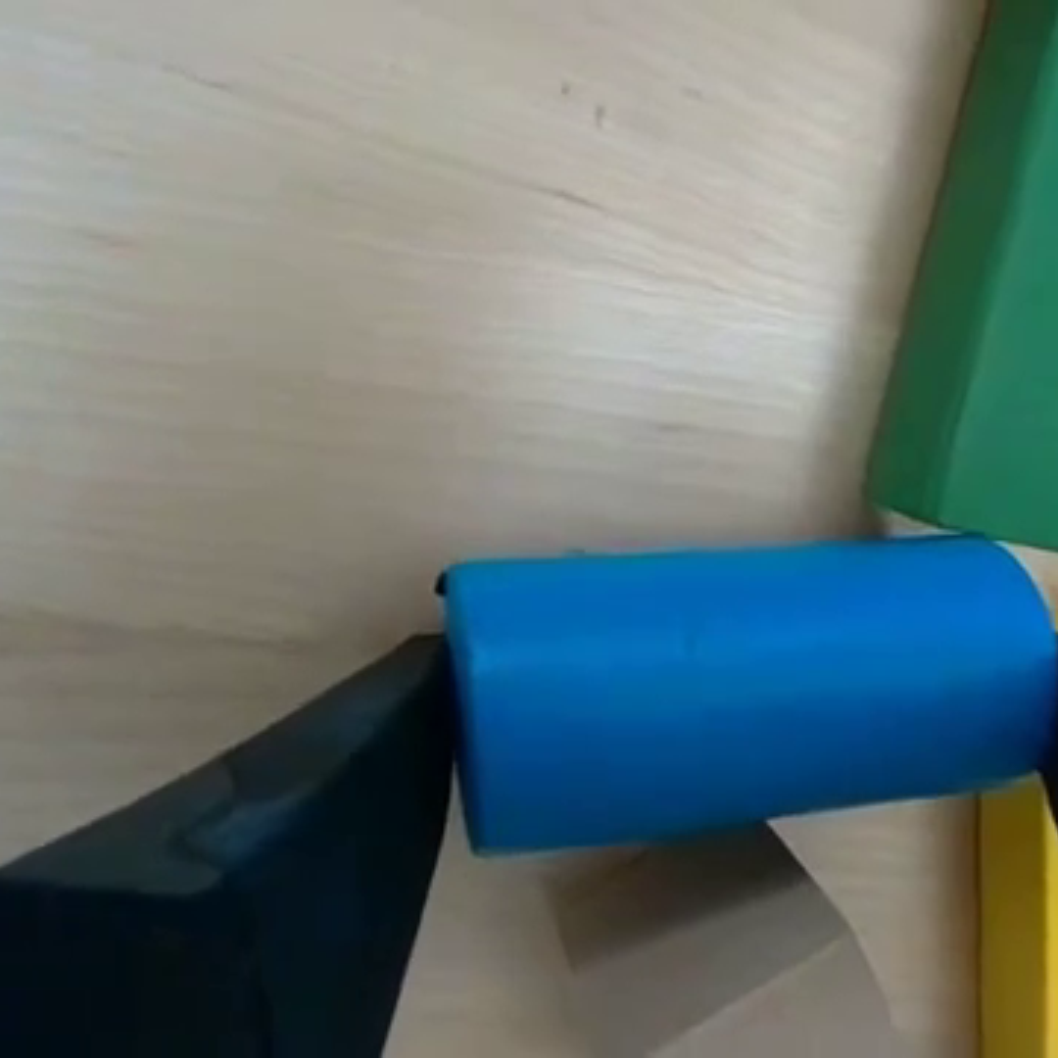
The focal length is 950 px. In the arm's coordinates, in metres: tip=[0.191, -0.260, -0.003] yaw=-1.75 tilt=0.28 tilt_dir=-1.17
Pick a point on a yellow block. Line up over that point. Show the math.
Yellow block: pixel (1056, 1000)
Where the gripper would land: (742, 683)
Offset right in the picture: about 0.043 m
Offset up in the picture: about -0.047 m
Picture right, in the arm's axes = (cos(yaw), sin(yaw)) = (cos(-1.75), sin(-1.75)) = (-0.178, -0.984)
Picture up, in the arm's axes = (-sin(yaw), cos(yaw)) = (0.984, -0.178)
Move = offset right * picture right + offset up * picture up = 0.043 * (-0.178, -0.984) + (-0.047) * (0.984, -0.178) = (-0.054, -0.034) m
New position = tip + move = (0.191, -0.260) + (-0.054, -0.034) = (0.137, -0.294) m
Length of the move = sqrt((-0.054)^2 + (-0.034)^2) = 0.064 m
Lined up before moving (within 0.02 m)? 0.064 >= 0.02, so no
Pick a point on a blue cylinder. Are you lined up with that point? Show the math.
Blue cylinder: pixel (709, 689)
Where the gripper would land: (742, 683)
Offset right in the picture: about -0.009 m
Offset up in the picture: about 0.006 m
Picture right, in the arm's axes = (cos(yaw), sin(yaw)) = (cos(-1.75), sin(-1.75)) = (-0.178, -0.984)
Picture up, in the arm's axes = (-sin(yaw), cos(yaw)) = (0.984, -0.178)
Move = offset right * picture right + offset up * picture up = -0.009 * (-0.178, -0.984) + 0.006 * (0.984, -0.178) = (0.008, 0.008) m
New position = tip + move = (0.191, -0.260) + (0.008, 0.008) = (0.199, -0.252) m
Length of the move = sqrt(0.008^2 + 0.008^2) = 0.011 m
Lined up (within 0.02 m)? 0.011 < 0.02, so yes
